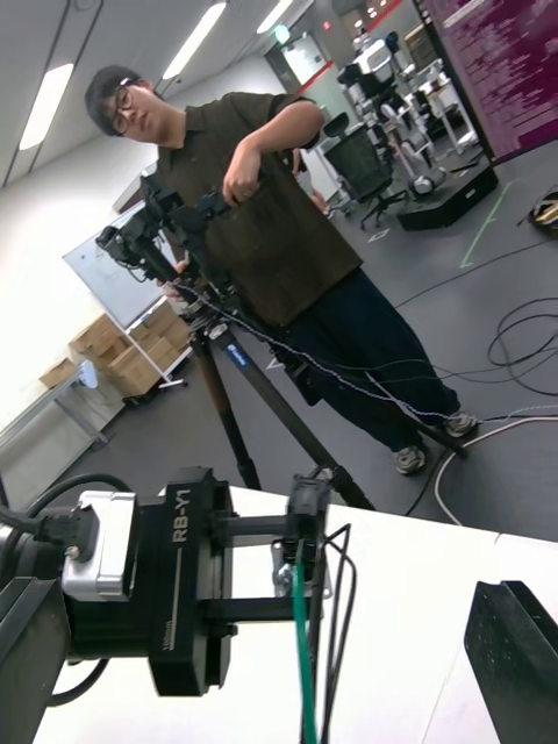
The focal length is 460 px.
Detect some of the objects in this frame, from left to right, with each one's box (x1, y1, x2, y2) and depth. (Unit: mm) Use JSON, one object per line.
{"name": "cardboard box", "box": [40, 358, 76, 389], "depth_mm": 4365}
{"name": "whiteboard", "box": [64, 201, 174, 329], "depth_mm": 4495}
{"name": "cardboard box", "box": [70, 315, 123, 356], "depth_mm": 4537}
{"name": "black tripod", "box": [98, 177, 466, 509], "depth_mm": 979}
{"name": "cardboard box", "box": [105, 348, 159, 398], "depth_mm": 4543}
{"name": "black glasses", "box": [110, 85, 134, 136], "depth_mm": 1233}
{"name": "cardboard box", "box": [143, 301, 178, 336], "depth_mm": 4787}
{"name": "cardboard box", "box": [148, 338, 180, 372], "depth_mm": 4724}
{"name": "cardboard box", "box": [163, 316, 189, 352], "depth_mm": 4841}
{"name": "black office chair", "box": [323, 114, 409, 230], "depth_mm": 4548}
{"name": "black robot base", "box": [398, 158, 499, 231], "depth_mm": 3644}

